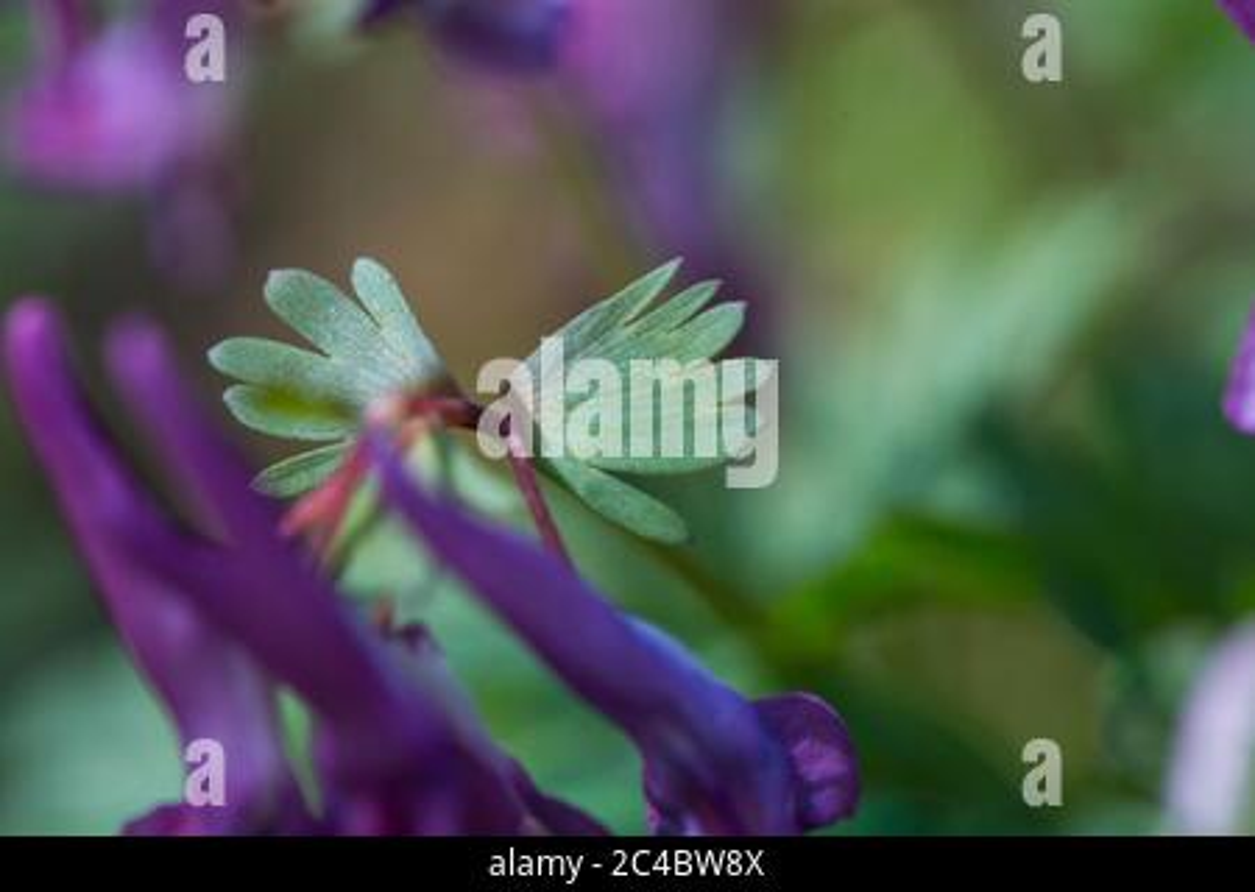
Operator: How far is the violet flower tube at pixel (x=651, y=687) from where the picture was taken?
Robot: 122 mm
